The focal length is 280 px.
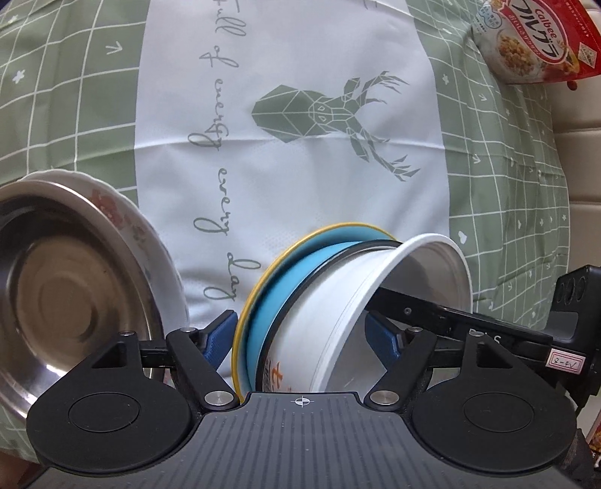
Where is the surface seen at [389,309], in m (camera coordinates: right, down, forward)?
(0.052, 0.035, 0.157)

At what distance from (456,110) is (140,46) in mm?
349

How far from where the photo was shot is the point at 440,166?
0.898 feet

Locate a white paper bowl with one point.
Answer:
(360, 296)

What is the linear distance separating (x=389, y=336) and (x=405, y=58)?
29.8cm

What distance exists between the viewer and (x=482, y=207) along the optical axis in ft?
1.003

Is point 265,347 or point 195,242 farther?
point 195,242

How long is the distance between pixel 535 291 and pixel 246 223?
0.551 metres

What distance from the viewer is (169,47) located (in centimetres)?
16.3

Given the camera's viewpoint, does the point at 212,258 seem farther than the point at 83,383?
Yes

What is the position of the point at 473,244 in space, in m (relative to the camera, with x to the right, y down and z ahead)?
(0.213, -0.005, 0.302)

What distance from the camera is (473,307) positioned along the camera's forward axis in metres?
0.311

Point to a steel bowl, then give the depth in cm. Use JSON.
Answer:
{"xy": [67, 285], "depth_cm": 15.2}

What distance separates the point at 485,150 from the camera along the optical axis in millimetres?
305

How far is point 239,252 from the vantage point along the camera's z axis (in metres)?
0.203

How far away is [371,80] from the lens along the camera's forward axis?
23.2 centimetres

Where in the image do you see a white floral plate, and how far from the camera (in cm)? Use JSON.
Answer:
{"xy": [138, 233], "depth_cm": 15.3}

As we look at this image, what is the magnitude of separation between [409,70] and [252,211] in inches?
9.19

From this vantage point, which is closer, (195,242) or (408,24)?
(195,242)

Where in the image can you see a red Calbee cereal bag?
(533, 38)

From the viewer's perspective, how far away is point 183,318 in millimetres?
160
